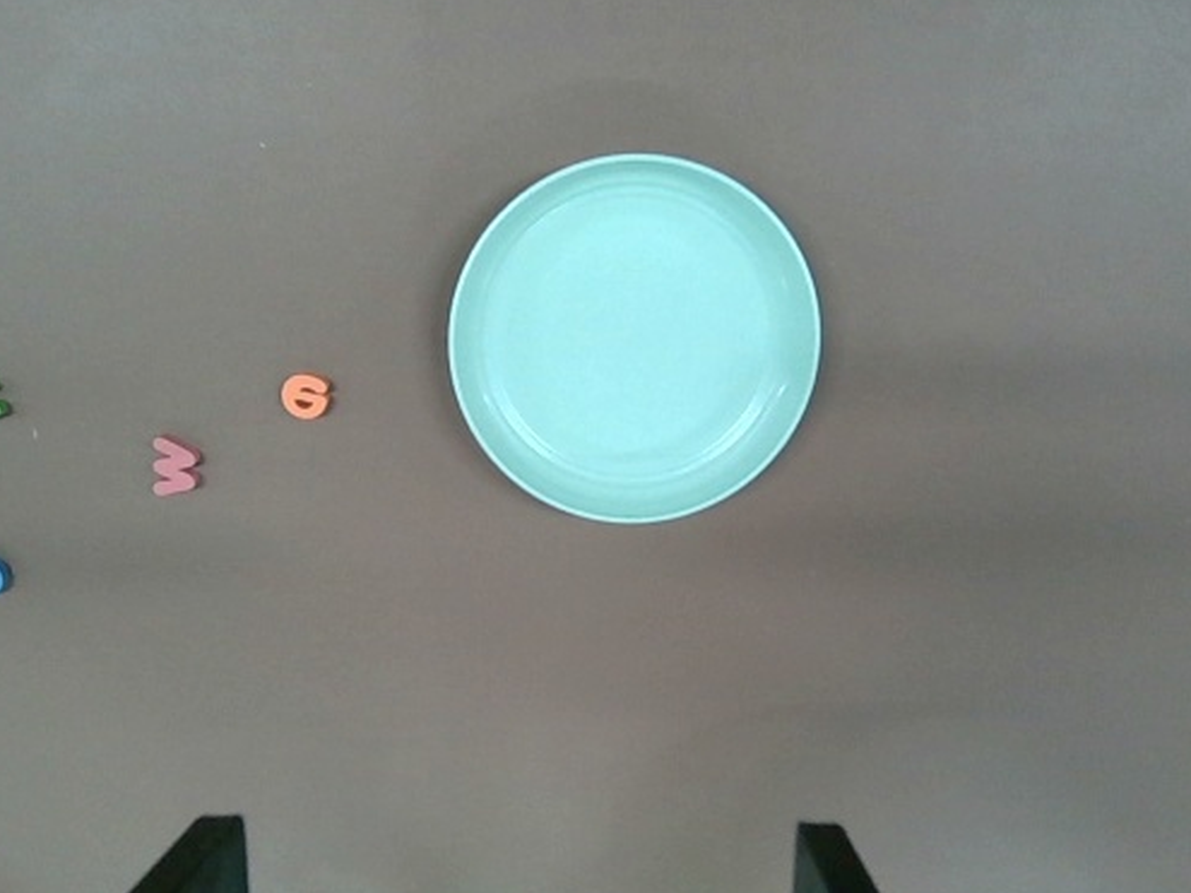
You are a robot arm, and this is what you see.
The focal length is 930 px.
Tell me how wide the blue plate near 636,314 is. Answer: 19.8 cm
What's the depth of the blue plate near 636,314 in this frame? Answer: Somewhere near 51.4 cm.
